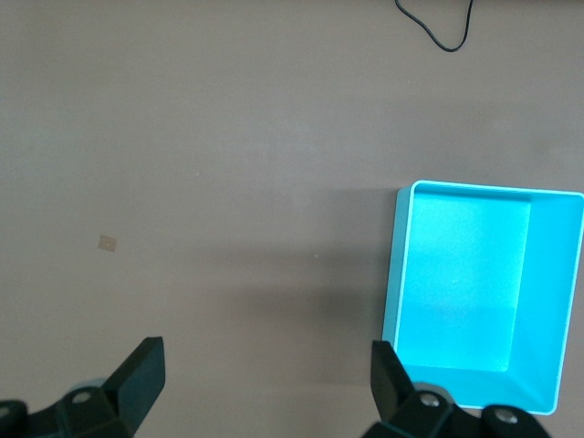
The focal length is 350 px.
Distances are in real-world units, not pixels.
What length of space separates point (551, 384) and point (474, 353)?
0.113m

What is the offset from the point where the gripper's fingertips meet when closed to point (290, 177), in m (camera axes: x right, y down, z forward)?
(0.005, -0.130, 0.413)

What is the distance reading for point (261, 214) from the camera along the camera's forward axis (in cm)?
58.2

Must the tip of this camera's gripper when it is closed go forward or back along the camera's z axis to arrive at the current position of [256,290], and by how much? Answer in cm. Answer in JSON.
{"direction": "forward", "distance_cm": 43.0}

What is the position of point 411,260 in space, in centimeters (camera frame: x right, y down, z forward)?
(19.3, 6.6, 58.3)

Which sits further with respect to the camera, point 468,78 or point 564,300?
point 468,78

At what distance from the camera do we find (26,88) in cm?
57.1

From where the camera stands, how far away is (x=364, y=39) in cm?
55.6

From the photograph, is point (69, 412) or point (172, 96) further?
point (172, 96)

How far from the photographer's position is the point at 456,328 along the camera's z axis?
59.2 centimetres

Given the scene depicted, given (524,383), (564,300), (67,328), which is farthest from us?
(67,328)

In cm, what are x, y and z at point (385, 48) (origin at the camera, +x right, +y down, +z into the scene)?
(14.5, -27.2, 55.7)

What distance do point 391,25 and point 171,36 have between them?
0.352 m

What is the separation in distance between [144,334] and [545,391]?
2.081 feet

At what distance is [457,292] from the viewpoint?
0.587 m

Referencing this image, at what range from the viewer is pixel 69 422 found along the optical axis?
0.096m

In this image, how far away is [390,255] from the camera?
585mm

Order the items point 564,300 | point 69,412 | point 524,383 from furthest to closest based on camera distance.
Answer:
1. point 524,383
2. point 564,300
3. point 69,412

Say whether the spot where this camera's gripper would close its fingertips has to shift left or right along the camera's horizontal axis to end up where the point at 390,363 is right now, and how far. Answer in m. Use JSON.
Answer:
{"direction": "right", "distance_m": 0.045}

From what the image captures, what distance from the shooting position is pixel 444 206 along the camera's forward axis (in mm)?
575

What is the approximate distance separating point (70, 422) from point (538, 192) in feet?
1.804

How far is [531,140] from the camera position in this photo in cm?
56.5

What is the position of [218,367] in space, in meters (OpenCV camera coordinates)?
(-0.131, 0.253, 0.606)

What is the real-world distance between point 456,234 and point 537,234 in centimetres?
12.0

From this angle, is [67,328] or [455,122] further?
[67,328]

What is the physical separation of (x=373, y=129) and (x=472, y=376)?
439 mm

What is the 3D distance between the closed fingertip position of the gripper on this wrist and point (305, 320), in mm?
447
